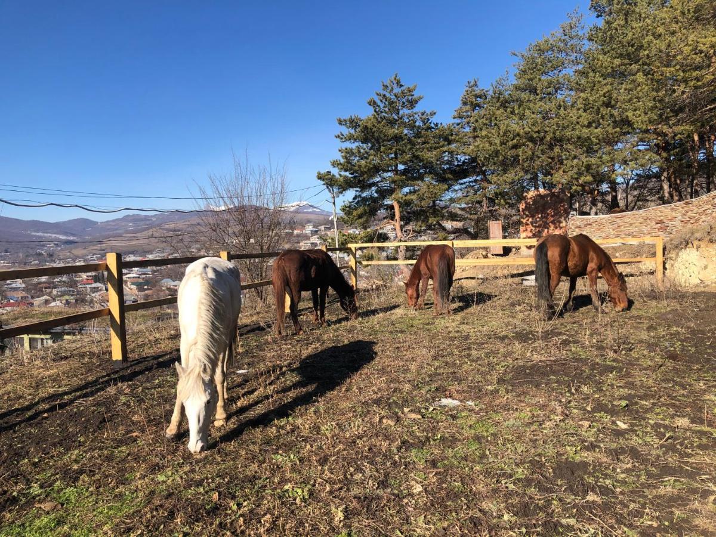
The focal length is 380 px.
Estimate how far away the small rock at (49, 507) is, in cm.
236.3
